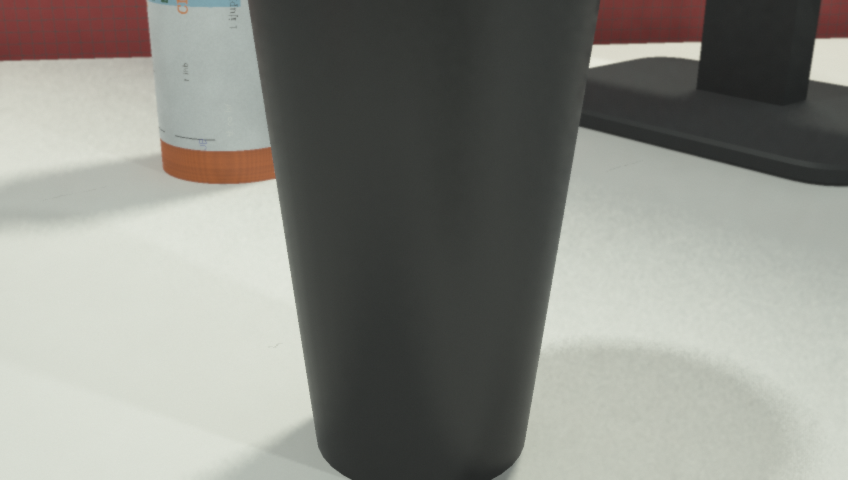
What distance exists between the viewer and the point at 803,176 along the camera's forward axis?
428 mm

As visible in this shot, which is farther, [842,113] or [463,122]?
[842,113]

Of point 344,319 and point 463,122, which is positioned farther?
point 344,319

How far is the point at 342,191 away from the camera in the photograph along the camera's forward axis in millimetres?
187

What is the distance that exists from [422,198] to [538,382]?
98 mm

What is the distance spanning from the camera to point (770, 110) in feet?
1.690

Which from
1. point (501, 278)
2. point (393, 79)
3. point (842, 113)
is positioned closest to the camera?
point (393, 79)

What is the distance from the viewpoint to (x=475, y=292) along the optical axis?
0.195 metres

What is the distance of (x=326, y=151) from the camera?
0.606ft

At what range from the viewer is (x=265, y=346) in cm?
28.2

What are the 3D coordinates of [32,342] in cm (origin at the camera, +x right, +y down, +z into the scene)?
(-11.4, 3.0, 28.3)

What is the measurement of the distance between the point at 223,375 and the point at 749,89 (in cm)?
37.9

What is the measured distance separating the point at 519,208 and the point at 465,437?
54mm

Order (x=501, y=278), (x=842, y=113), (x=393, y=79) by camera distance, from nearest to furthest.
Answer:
(x=393, y=79) → (x=501, y=278) → (x=842, y=113)

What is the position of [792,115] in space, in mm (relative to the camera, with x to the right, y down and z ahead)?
(192, -65, 505)

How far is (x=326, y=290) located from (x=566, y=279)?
0.477 feet

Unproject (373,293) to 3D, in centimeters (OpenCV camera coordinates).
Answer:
(-1.0, 1.1, 19.4)

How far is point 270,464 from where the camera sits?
0.743ft

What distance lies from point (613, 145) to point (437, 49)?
32.9 centimetres

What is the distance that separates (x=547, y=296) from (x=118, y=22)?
0.598 meters

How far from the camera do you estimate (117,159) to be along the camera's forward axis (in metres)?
0.457

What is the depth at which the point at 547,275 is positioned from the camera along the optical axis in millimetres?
210
